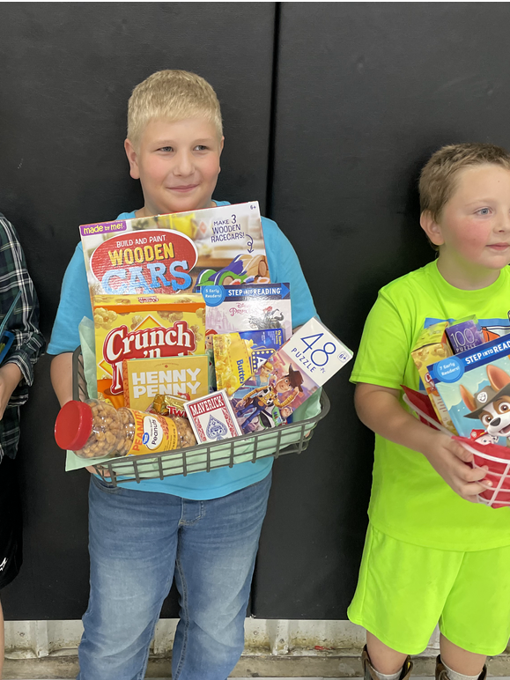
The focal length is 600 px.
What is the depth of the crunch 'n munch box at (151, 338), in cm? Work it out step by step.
Edges: (95, 347), (205, 347)
Actual size ≈ 21.6 cm
Size in the image = 205 - 95 = 110 px
Distance from the camera = focal length × actual size / size in the image = 600 × 21.6 / 110 = 117.8 cm
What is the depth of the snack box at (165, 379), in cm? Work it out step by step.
Edges: (123, 386), (207, 380)
Actual size ≈ 16.1 cm
Size in the image = √((207 - 123)² + (386 - 380)²) = 84 px
Distance from the camera = focal length × actual size / size in the image = 600 × 16.1 / 84 = 115.0 cm
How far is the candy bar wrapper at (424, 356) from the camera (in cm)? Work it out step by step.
Edges: (443, 321), (453, 434)
Actual size ≈ 23.6 cm
Size in the image = √((453 - 443)² + (434 - 321)²) = 113 px
Distance from the camera = focal length × actual size / size in the image = 600 × 23.6 / 113 = 125.3 cm
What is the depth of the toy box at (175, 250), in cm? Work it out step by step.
Edges: (86, 267), (264, 243)
Actual size ≈ 36.7 cm
Size in the image = √((264 - 86)² + (267 - 243)²) = 180 px
Distance from the camera = focal length × actual size / size in the image = 600 × 36.7 / 180 = 122.3 cm
